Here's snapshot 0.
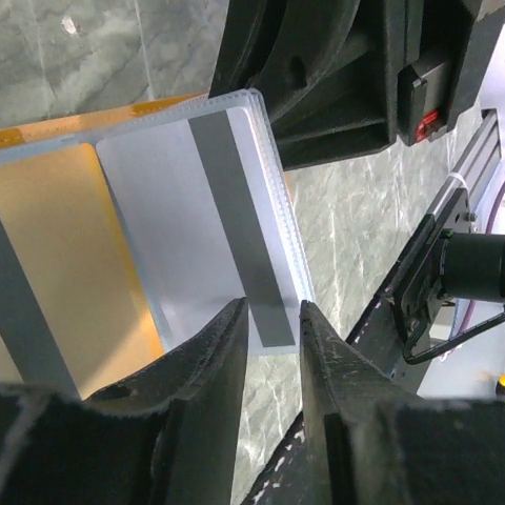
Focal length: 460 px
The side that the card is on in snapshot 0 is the left.
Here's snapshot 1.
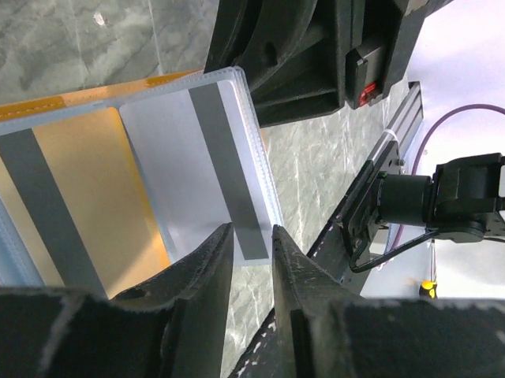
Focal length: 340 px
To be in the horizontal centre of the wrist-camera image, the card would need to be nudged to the right.
